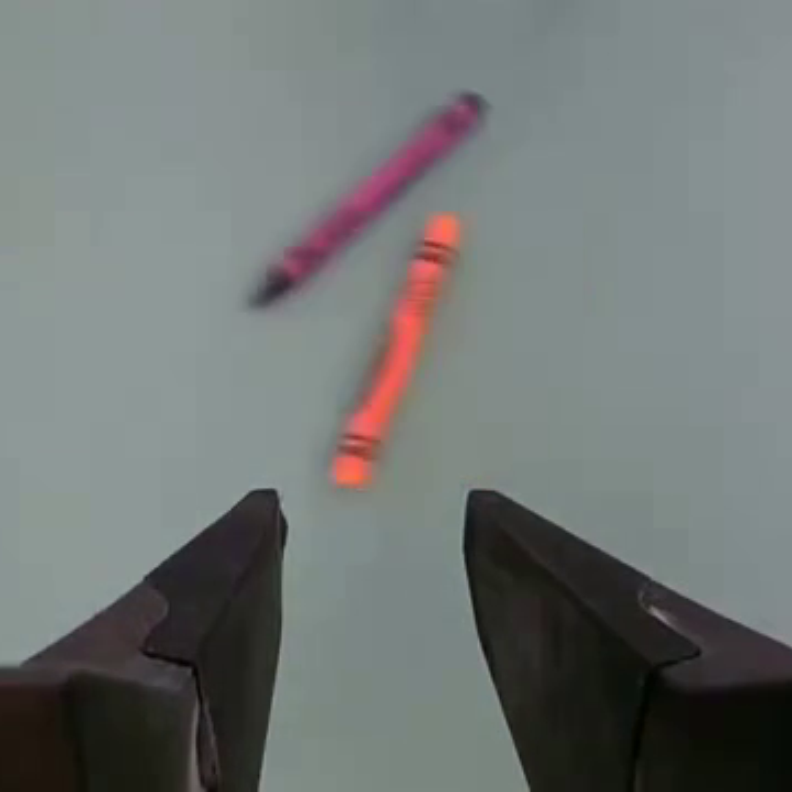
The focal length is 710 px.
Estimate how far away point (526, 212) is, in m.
0.23
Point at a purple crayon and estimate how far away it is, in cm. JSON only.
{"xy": [445, 130], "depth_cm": 23.6}
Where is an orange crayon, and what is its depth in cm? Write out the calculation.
Position in the image: (368, 427)
Opposite edges: (343, 487), (452, 215)
Span in pixels = sqrt((452 - 343)^2 + (487 - 215)^2) = 293 px
Real span: about 9.5 cm
Distance = focal length * real span / span in pixels = 710 * 9.5 / 293 = 23.0 cm
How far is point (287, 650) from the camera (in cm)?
19.7
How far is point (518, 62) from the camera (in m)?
0.25
